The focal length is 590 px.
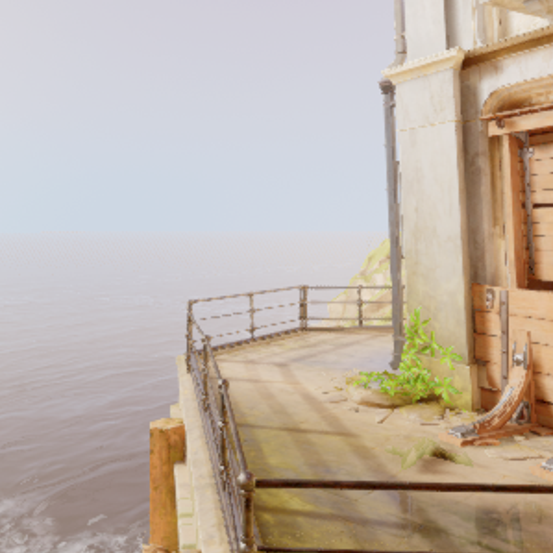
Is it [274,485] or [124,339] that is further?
[124,339]

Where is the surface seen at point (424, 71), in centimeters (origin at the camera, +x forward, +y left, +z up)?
(862, -204, 296)

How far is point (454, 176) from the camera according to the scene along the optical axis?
27.9ft

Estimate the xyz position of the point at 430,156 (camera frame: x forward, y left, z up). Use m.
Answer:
(8.77, -2.08, 1.76)

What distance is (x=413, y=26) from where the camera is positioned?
350 inches

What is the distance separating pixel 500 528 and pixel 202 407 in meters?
3.53

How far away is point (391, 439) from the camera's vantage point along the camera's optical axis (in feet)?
24.7

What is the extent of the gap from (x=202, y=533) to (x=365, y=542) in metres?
1.23

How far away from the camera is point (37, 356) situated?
5125 centimetres

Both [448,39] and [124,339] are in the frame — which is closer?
[448,39]

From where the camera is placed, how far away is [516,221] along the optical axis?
8.27m

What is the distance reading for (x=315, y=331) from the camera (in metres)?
14.3

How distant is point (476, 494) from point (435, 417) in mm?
2092

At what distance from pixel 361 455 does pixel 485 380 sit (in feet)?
8.46

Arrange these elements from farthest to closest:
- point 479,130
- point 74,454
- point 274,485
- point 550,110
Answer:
point 74,454 > point 479,130 > point 550,110 > point 274,485

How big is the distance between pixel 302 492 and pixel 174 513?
361 cm

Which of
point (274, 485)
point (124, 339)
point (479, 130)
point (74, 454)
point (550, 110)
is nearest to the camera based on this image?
point (274, 485)

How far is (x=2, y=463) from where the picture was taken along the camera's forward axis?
28466 millimetres

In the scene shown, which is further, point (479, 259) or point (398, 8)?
point (398, 8)

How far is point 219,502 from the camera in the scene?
5.48 m

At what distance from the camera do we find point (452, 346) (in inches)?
344

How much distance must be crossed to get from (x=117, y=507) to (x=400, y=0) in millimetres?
22613

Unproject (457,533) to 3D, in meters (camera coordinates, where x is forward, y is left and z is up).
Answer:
(5.44, -1.31, -1.92)
